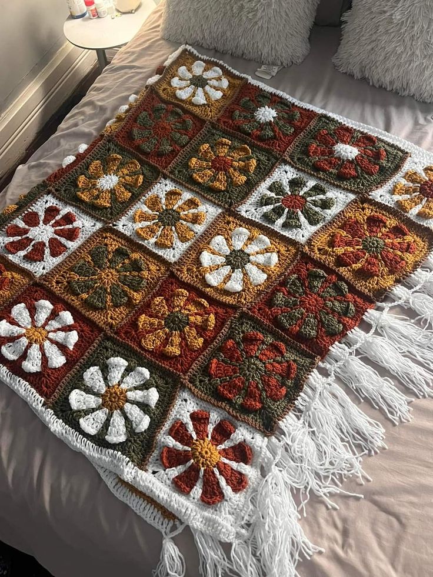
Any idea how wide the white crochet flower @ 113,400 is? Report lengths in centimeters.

16cm wide.

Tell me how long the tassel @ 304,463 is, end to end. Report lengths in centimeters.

Estimated 20cm.

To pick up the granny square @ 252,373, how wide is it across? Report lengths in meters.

Roughly 0.22m.

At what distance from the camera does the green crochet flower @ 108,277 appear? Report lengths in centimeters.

The depth is 166cm.

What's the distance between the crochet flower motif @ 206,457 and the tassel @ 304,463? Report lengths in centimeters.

My estimate is 19cm.

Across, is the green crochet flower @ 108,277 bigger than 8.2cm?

Yes

